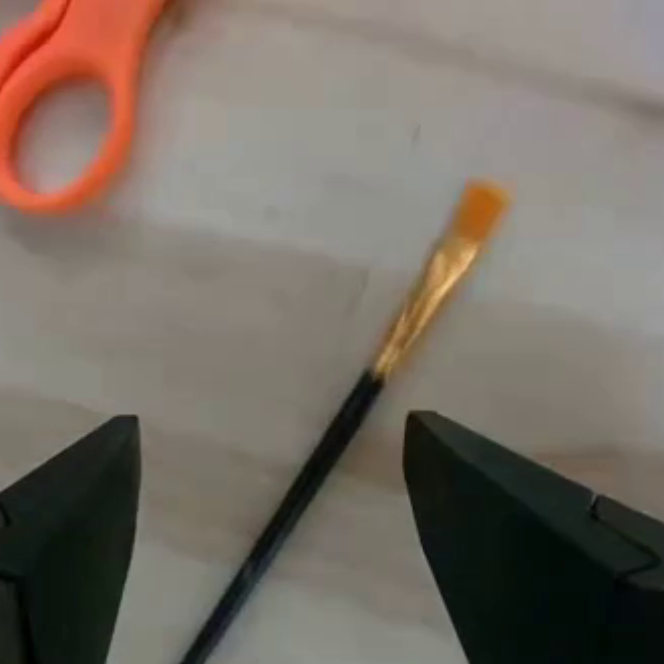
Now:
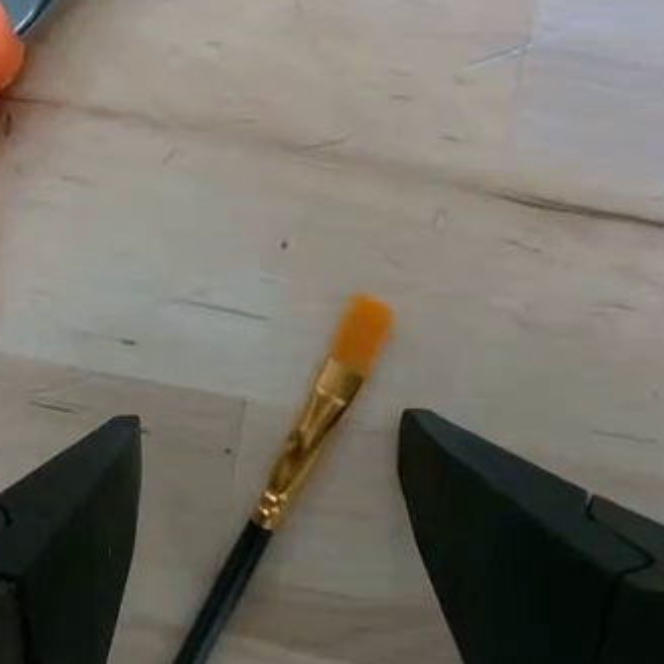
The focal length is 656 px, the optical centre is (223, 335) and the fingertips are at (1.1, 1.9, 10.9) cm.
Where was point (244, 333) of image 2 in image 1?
[373, 209]
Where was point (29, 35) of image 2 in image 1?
out of view
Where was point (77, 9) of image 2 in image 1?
out of view
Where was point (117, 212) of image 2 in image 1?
[269, 96]
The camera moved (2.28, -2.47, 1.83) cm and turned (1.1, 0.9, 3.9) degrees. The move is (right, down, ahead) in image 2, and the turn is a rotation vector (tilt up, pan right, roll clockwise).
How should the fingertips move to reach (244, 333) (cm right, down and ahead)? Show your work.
Match in image 1: (373, 209)
Lens distortion: small
Corrected for the turn = (373, 209) rotated by (-1.1, -0.9, -3.9) degrees = (353, 213)
Parallax in y = 213 - 333 = -120 px
Pixels from centre = 213 - 335 = -122 px
Depth = (focal length × move down - pixels from centre × move ahead) / parallax = (656 × (-2.47) - (-122) × 1.83) / (-120) = (-1620.32 - (-223.26)) / (-120) = -1397.06 / (-120) = 11.6 cm
Right of the camera = (x - centre x) × depth / focal length = (244 - 223) × 11.6 / 656 = 0.4 cm
Down from the camera = (y - centre y) × depth / focal length = (333 - 335) × 11.6 / 656 = 0.0 cm
From the fingertips = (right, down, depth) - fingertips = (0.4, 0.0, 11.6) - (1.1, 1.9, 10.9) = (-0.7, -1.9, 0.7) cm
Between the fingers? maybe
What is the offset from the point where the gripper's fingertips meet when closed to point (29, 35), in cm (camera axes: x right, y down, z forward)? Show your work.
Match in image 1: out of view, so can't triangulate
Depth ≈ 11.1 cm
Right of the camera = (x - centre x) × depth / focal length = (29 - 223) × 11.1 / 656 = -3.3 cm
Down from the camera = (y - centre y) × depth / focal length = (35 - 335) × 11.1 / 656 = -5.1 cm
From the fingertips = (right, down, depth) - fingertips = (-3.3, -5.1, 11.1) - (1.1, 1.9, 10.9) = (-4.4, -7.0, 0.2) cm
Between the fingers? no
